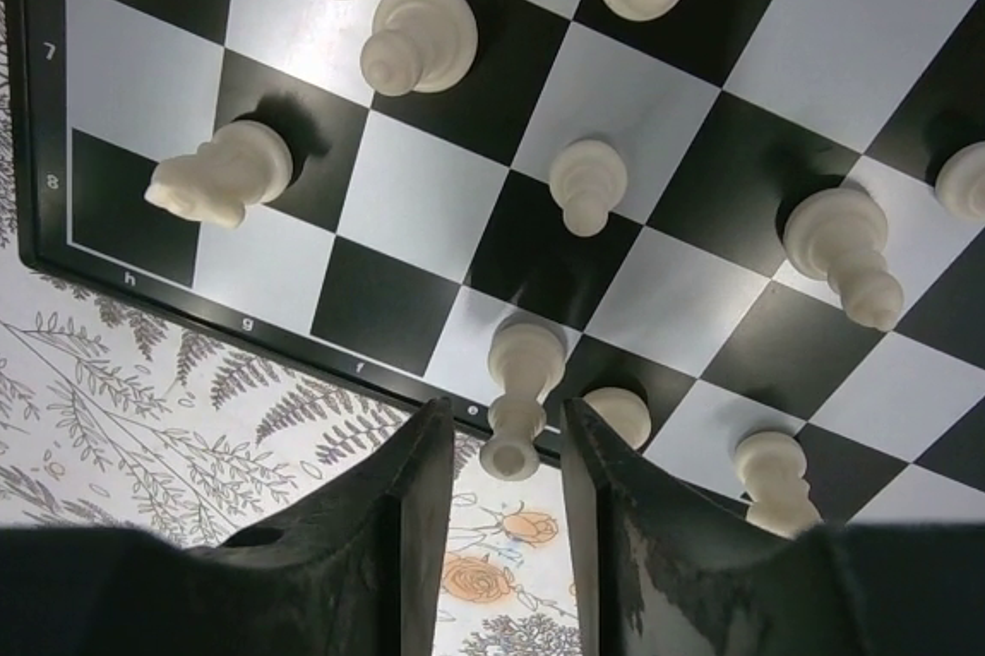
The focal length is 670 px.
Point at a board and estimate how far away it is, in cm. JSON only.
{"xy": [809, 67], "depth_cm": 12.5}
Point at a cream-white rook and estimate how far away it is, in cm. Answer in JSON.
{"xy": [528, 353], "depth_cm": 16.0}
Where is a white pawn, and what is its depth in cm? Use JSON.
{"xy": [836, 233], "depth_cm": 13.1}
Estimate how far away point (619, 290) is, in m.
0.16
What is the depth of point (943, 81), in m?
0.12
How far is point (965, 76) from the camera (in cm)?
12.2
